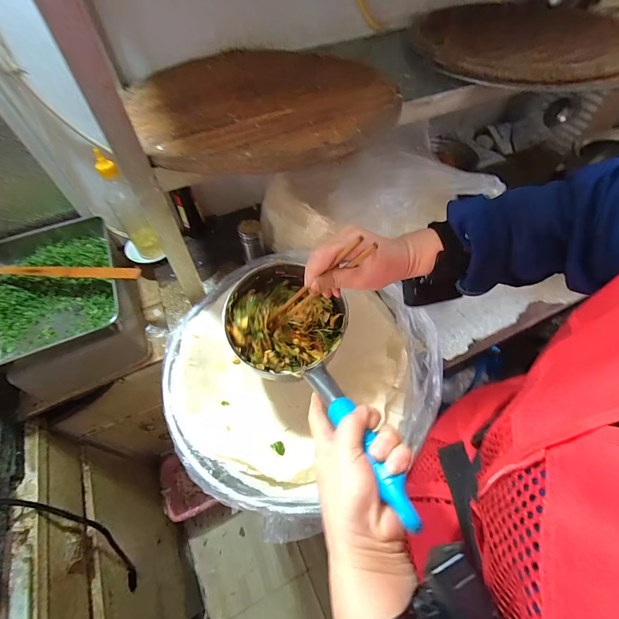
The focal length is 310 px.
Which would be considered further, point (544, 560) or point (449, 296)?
point (449, 296)

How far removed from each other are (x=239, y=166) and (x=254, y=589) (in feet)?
3.830

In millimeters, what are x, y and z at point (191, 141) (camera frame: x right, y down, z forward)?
(-143, -204, 381)

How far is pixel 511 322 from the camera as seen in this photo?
0.612 meters

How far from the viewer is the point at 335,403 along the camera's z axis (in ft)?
1.004

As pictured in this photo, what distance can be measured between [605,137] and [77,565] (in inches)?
54.97

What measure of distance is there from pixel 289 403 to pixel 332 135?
374 millimetres

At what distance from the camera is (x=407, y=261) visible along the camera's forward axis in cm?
34.4

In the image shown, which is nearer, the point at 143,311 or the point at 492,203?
the point at 492,203

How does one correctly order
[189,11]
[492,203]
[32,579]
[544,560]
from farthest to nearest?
[189,11] → [32,579] → [492,203] → [544,560]

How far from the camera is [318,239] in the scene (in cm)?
57.9

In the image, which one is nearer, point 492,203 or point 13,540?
point 492,203

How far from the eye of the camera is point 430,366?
468 millimetres

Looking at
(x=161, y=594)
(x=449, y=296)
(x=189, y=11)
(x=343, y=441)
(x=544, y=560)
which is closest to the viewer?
(x=544, y=560)

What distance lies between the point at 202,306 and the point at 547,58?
675 millimetres

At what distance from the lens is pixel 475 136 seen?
0.930 m

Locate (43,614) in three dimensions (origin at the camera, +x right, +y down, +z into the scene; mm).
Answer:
(-385, 442, 456)

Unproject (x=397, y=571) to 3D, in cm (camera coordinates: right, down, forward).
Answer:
(5.9, 17.6, 21.1)

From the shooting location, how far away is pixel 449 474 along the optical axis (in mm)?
331

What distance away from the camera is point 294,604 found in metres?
0.930

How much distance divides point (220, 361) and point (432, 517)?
352 millimetres

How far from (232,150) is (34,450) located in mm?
630

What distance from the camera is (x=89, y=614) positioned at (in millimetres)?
541
